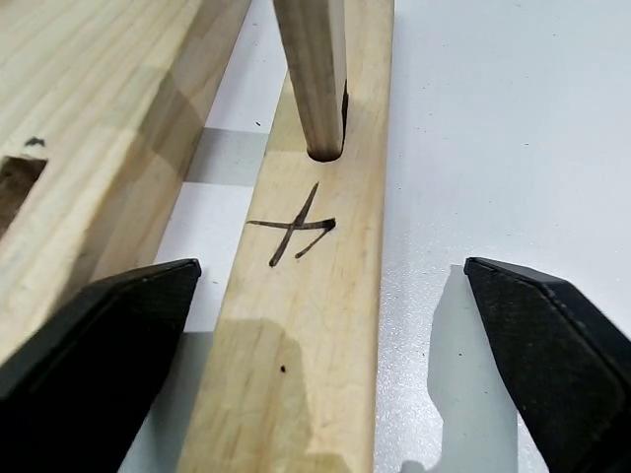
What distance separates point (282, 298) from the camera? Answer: Approximately 79 millimetres.
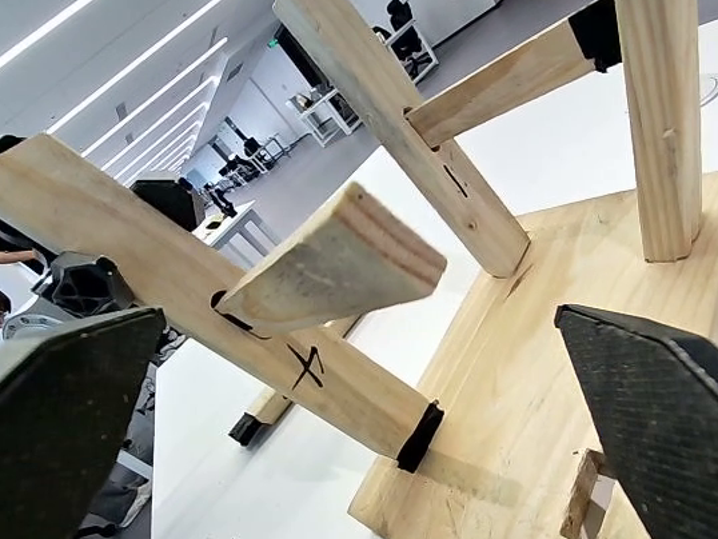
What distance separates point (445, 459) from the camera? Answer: Approximately 194 millimetres.
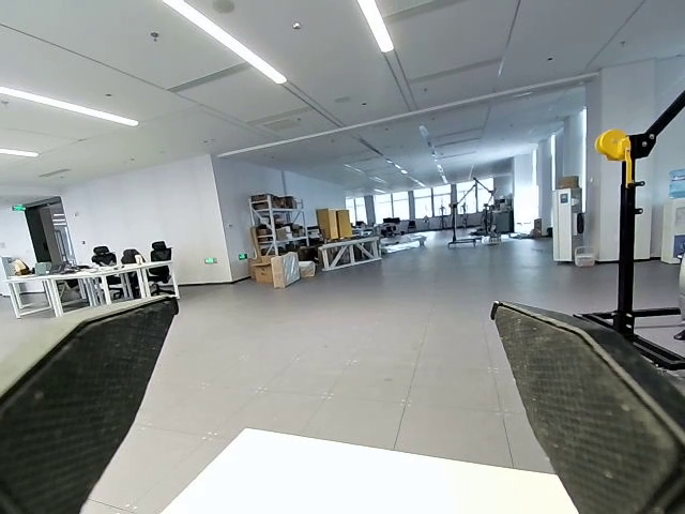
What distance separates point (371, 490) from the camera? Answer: Approximately 389 millimetres.
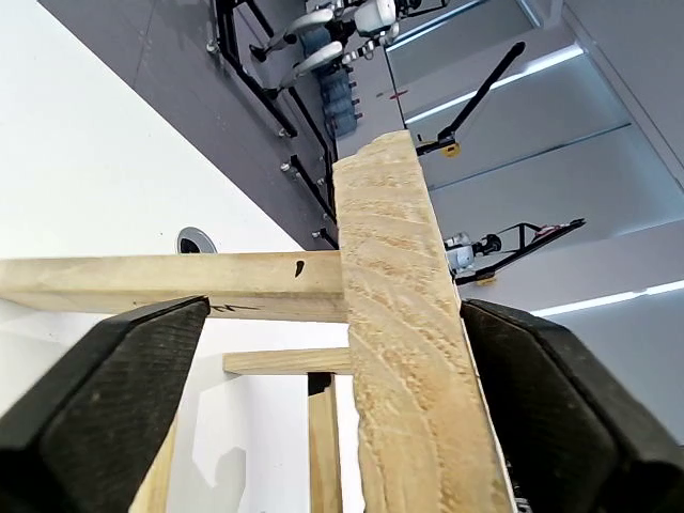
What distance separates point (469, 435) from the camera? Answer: Approximately 70 millimetres.
